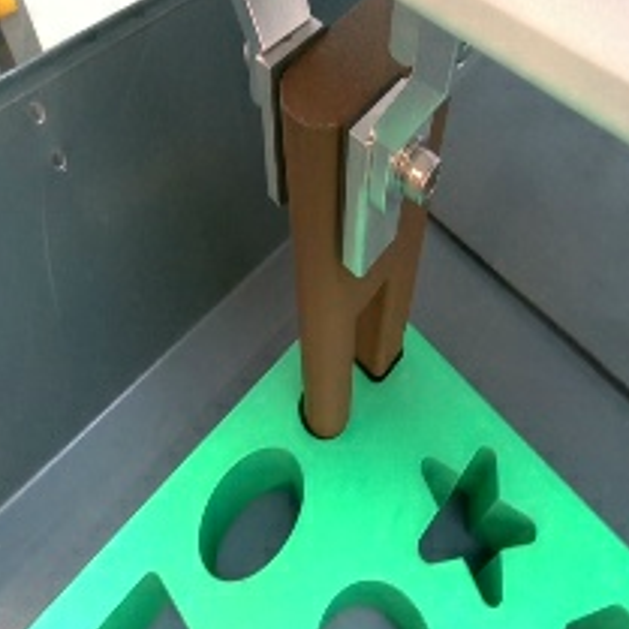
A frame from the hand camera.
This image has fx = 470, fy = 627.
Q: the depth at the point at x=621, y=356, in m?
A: Around 0.304 meters.
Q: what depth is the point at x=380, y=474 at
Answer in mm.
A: I'd estimate 231 millimeters.
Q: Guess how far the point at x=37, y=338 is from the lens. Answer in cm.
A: Estimated at 24.9 centimeters.
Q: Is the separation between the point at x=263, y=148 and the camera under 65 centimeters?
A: yep
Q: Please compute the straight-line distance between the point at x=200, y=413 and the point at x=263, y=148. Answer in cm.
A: Approximately 13.6 centimeters.
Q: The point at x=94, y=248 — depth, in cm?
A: Roughly 25.5 centimeters.
